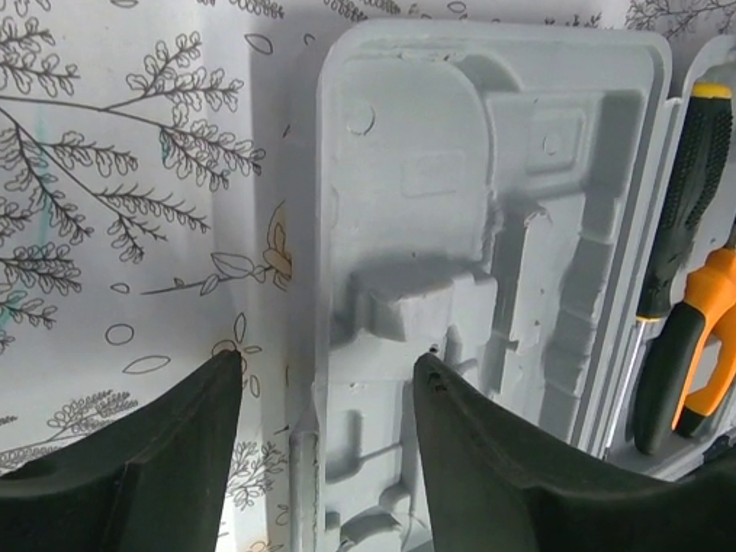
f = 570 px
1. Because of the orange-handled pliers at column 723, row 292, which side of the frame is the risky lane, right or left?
right
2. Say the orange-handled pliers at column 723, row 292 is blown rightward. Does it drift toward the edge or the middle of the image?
the edge
